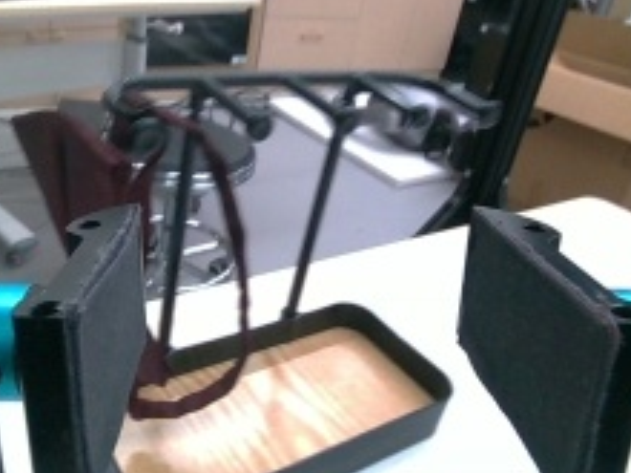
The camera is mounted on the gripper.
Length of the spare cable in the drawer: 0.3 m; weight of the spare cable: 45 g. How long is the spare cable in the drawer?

0.3 m

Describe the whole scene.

A black metal rack with several arms and a wood-bottomed base stands on a white table, with a dark red fabric item hanging from its left side. Two dark gripper pads frame the view on the left and right. Behind the table are a stool, some drawers and cardboard boxes in what looks like a lab or workshop.

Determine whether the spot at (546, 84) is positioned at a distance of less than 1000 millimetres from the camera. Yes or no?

No

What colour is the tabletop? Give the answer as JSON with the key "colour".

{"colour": "white"}

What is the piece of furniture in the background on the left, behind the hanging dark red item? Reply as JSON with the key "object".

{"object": "stool"}

